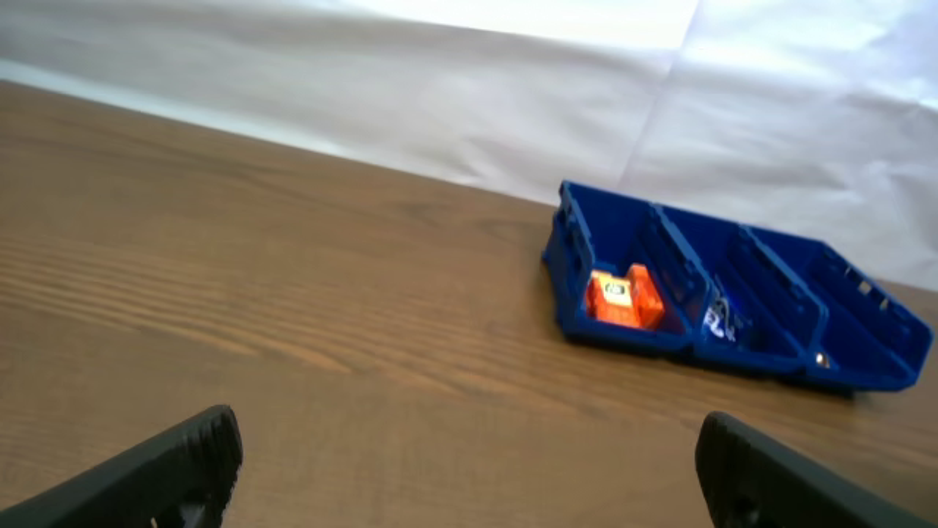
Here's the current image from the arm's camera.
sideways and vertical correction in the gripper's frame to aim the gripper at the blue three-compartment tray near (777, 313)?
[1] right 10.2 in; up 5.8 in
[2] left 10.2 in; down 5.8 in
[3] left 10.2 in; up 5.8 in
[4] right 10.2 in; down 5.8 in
4
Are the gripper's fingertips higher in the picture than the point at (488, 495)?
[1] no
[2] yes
2
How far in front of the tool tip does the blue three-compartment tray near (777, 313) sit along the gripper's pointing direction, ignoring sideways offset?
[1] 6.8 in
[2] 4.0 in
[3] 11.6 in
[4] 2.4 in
3
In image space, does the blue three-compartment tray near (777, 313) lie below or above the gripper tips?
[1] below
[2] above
2
